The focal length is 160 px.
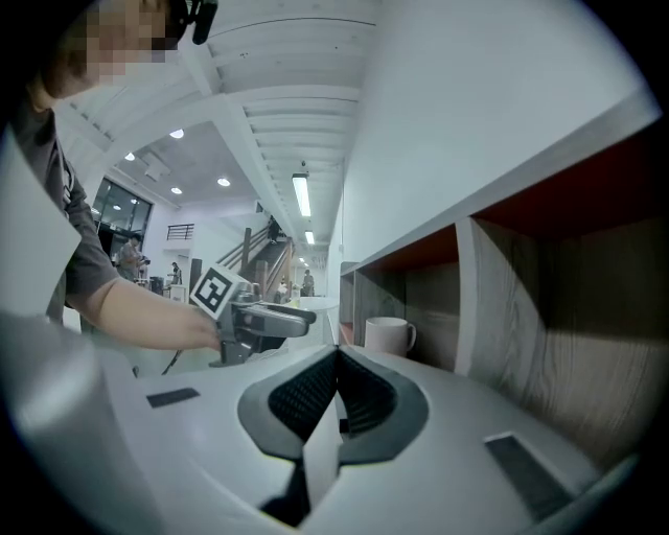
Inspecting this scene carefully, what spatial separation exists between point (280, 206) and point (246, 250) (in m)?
2.246

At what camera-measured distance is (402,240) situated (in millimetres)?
157

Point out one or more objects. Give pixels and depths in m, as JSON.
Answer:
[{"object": "handled cup", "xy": [389, 335], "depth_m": 0.261}]

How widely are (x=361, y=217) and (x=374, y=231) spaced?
1.037 feet

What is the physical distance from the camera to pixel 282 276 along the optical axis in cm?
405.0

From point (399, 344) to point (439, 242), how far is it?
213mm

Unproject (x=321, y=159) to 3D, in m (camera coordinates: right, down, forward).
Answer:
(-0.200, -1.453, 1.891)

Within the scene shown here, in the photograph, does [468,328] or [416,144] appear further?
[416,144]

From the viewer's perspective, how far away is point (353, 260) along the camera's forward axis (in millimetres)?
1152

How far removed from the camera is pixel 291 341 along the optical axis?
1218 millimetres

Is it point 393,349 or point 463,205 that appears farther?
point 393,349

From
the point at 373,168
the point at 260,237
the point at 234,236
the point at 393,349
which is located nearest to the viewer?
the point at 393,349

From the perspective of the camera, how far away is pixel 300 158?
186.4 centimetres

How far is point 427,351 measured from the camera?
272mm

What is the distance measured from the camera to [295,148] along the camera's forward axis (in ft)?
5.557

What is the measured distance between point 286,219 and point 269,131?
2233mm

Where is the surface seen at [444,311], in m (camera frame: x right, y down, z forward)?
(0.190, 0.080, 0.239)

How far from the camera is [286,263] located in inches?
166.95
